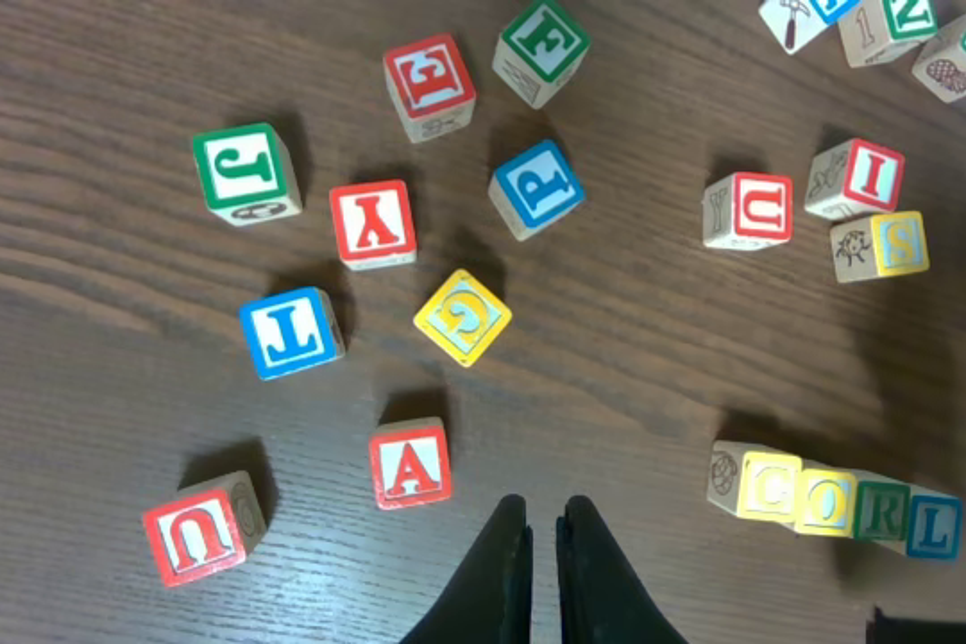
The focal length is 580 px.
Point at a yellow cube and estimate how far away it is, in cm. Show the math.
Pixel: (462, 319)
Endpoints: (439, 346), (487, 290)
Span in the image = sqrt((487 - 439)^2 + (346 - 290)^2) = 74 px
True span: about 3.0 cm
Depth = focal length * true span / span in the image = 580 * 3.0 / 74 = 23.5 cm
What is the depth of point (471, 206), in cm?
27.1
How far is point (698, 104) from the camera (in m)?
0.29
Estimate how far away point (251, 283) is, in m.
0.25
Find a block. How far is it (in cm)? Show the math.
Pixel: (244, 163)
Endpoints: (236, 127), (257, 222)
Span in the image = sqrt((257 - 236)^2 + (222 - 127)^2) = 97 px
True span: about 3.7 cm
Depth = focal length * true span / span in the image = 580 * 3.7 / 97 = 22.1 cm
